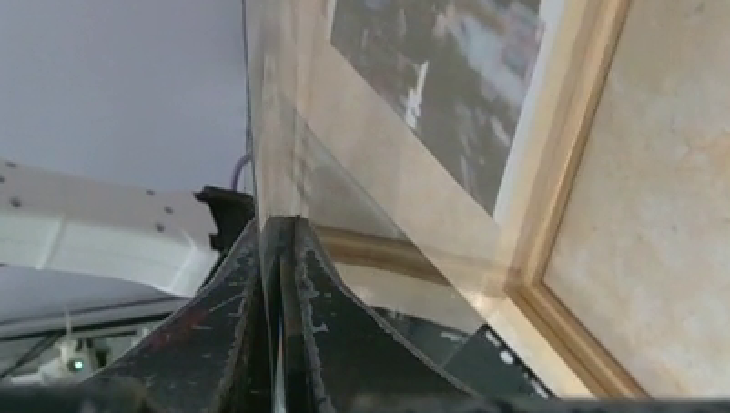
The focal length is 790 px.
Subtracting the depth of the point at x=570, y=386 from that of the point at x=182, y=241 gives 13 cm.
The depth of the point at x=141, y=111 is 86 cm.
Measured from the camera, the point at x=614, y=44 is 38 cm away.
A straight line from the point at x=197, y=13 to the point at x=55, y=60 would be 16 cm long.
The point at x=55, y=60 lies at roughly 79 cm from the camera.
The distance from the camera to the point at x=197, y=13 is 83 cm.
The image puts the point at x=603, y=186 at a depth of 40 cm.
